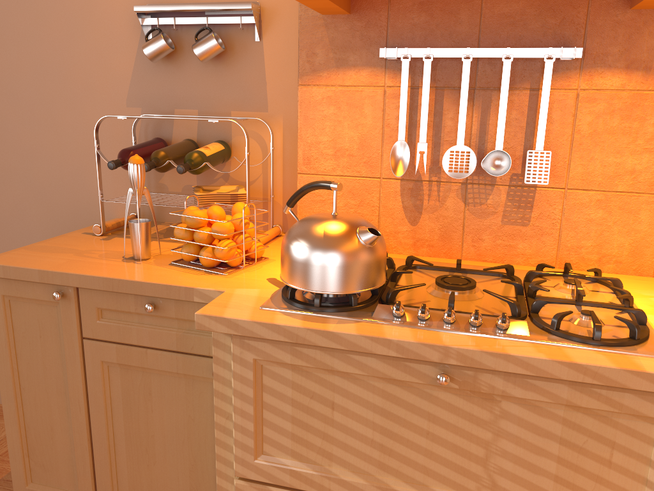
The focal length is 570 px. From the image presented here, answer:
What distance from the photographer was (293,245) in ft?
3.97

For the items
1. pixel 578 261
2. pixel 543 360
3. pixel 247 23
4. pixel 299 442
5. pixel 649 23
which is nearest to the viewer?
pixel 543 360

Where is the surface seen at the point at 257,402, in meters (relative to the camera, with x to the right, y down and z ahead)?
(-0.15, 0.34, 1.22)

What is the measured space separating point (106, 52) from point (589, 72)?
153cm

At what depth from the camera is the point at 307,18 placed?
5.22 feet

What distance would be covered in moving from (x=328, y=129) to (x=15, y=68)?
4.10 ft

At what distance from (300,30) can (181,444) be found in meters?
1.18

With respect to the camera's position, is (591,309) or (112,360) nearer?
(591,309)

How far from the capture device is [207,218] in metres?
1.48

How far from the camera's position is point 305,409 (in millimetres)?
1201

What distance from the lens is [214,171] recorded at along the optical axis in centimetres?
194

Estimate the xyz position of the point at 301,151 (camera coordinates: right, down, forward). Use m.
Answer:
(-0.08, -0.28, 1.69)

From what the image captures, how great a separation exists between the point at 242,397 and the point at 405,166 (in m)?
0.75

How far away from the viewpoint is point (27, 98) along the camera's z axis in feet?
6.80

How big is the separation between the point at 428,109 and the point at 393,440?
0.86m

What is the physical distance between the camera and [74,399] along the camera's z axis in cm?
156

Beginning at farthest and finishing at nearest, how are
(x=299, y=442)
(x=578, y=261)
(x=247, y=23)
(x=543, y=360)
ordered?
(x=247, y=23)
(x=578, y=261)
(x=299, y=442)
(x=543, y=360)

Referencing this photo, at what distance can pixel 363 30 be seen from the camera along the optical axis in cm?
156

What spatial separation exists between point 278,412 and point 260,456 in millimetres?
122

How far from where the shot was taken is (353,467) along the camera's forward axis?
120 cm

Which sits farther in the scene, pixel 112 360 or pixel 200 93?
pixel 200 93

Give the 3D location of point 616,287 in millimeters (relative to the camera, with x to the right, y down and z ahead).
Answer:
(652, 94, 1275)
